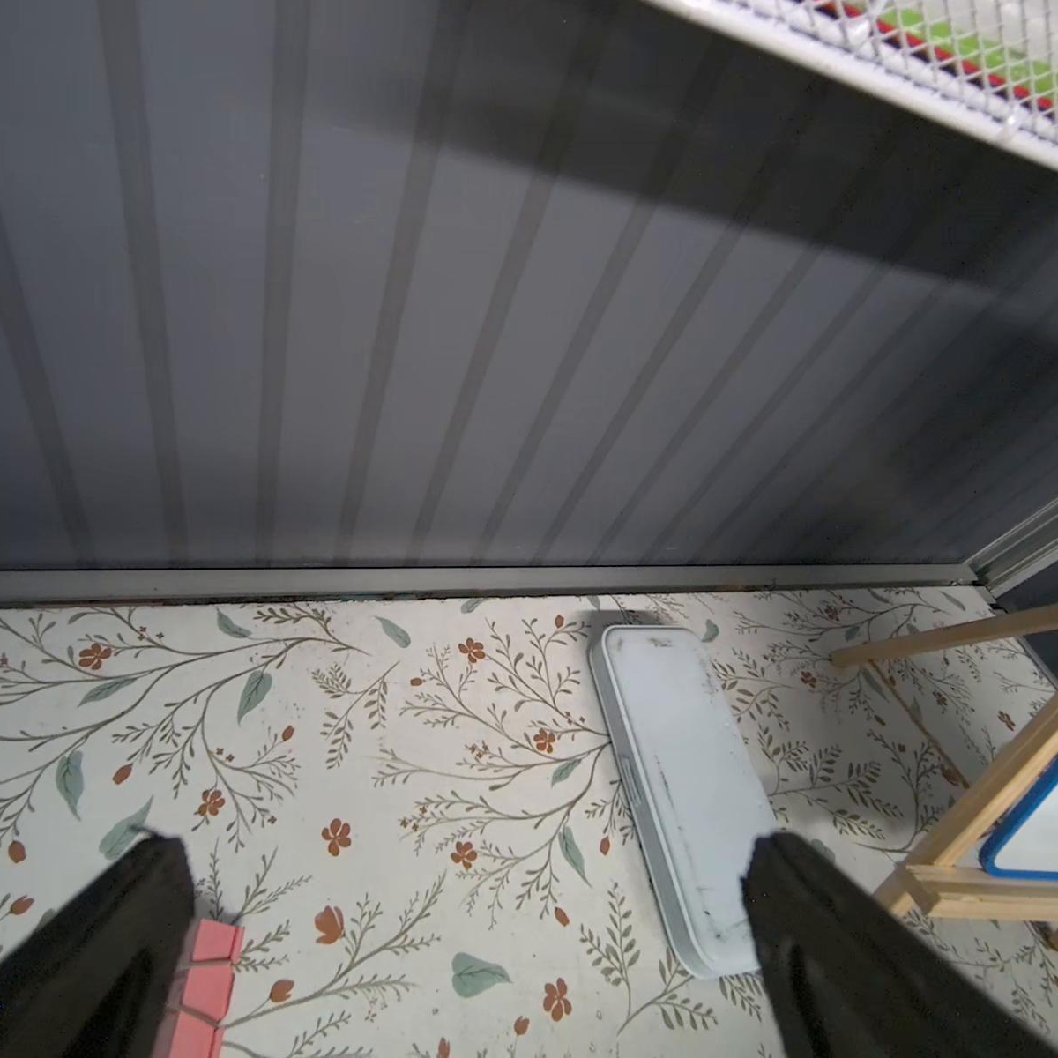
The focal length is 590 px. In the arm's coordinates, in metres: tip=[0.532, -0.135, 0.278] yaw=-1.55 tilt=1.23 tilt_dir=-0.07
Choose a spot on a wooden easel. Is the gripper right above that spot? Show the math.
Wooden easel: at (951, 890)
Going straight down, the gripper lands at: (326, 1031)
Error right in the image ≈ 0.321 m
Error up in the image ≈ 0.054 m
Image right, in the arm's axes = (cos(yaw), sin(yaw)) = (cos(-1.55), sin(-1.55)) = (0.021, -1.000)
Image up, in the arm's axes = (-sin(yaw), cos(yaw)) = (1.000, 0.021)
Move = error right · image right + error up · image up = 0.321 · (0.021, -1.000) + 0.054 · (1.000, 0.021) = (0.061, -0.320) m
Goal = tip + move = (0.532, -0.135) + (0.061, -0.320) = (0.593, -0.455) m
Distance to move = √(0.061² + (-0.320)²) = 0.326 m
Lined up (within 0.02 m)? 0.326 ≥ 0.02, so no
